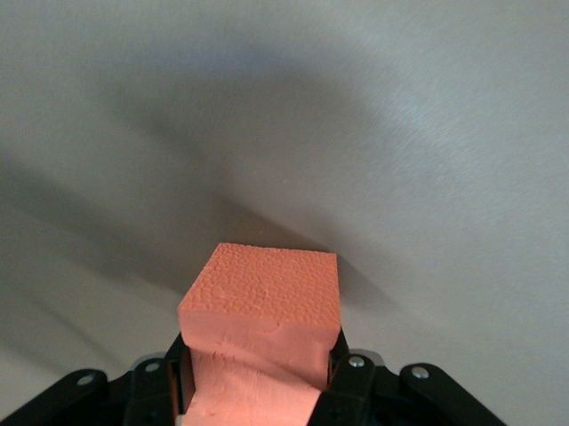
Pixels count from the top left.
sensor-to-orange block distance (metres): 0.126
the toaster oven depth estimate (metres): Toaster oven not visible.
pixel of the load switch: Not in this picture.
